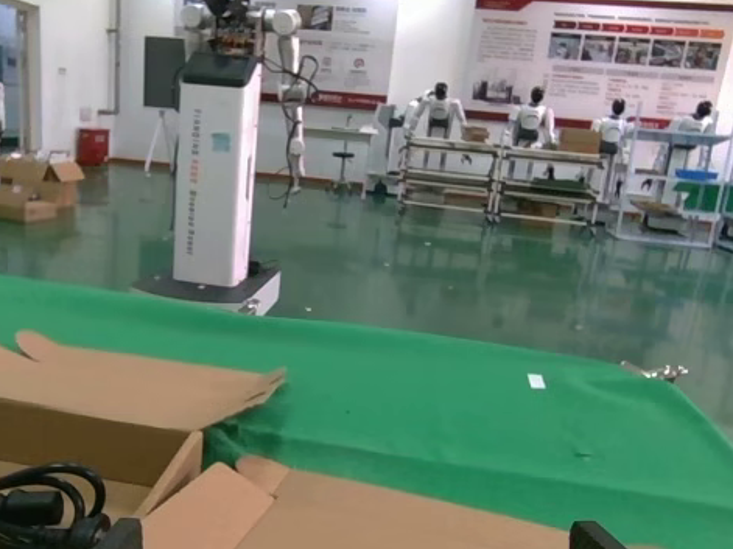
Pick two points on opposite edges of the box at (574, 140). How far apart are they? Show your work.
Actual size: about 36.1 cm
Edges: (559, 139), (599, 143)
Apparent size = sqrt((599 - 559)^2 + (143 - 139)^2) = 40 px
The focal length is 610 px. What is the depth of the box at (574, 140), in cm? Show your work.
Depth = focal length * actual size / apparent size = 610 * 36.1 / 40 = 550.5 cm
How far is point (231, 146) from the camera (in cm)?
250.4
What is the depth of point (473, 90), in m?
6.300
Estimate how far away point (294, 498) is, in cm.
44.7
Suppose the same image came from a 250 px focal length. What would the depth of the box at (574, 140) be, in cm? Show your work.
Depth = focal length * actual size / apparent size = 250 * 36.1 / 40 = 225.6 cm
